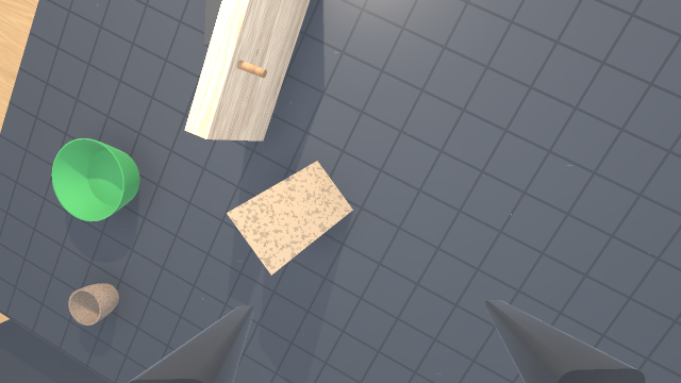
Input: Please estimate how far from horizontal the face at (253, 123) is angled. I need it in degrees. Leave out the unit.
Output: 90
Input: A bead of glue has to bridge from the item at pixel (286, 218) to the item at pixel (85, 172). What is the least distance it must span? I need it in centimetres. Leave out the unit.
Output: 16.4
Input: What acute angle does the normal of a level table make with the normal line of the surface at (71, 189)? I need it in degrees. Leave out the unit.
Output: 73
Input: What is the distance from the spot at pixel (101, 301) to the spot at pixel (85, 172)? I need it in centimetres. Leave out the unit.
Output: 16.7
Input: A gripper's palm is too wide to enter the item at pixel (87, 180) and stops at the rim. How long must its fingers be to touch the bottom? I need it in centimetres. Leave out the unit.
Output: 3.8
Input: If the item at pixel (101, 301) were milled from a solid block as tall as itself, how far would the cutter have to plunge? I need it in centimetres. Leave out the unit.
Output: 3.4
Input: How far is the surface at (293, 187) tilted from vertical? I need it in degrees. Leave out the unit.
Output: 34
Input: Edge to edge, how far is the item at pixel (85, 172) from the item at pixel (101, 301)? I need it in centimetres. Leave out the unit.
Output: 9.2
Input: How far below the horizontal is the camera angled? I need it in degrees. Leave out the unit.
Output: 77
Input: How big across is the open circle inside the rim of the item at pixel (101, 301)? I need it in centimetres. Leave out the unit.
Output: 4.3
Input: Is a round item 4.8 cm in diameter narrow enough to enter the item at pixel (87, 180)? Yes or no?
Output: yes
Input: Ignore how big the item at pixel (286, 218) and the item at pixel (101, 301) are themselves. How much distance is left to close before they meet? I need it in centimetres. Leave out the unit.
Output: 25.4
